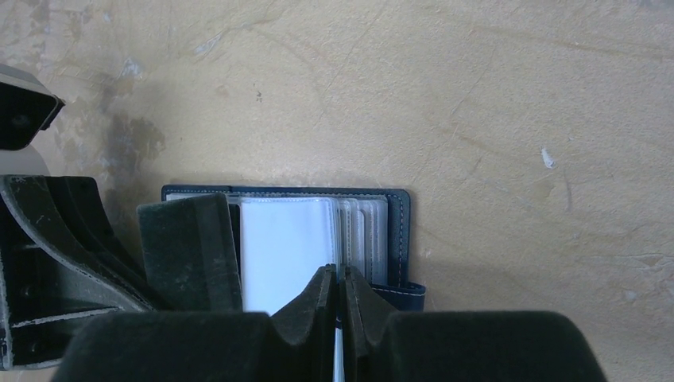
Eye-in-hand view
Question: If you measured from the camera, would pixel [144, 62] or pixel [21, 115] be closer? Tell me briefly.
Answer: Pixel [21, 115], it seems.

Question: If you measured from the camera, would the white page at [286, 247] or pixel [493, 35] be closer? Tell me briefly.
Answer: Pixel [493, 35], it seems.

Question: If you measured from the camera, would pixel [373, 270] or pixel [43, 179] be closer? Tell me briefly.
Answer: Pixel [373, 270], it seems.

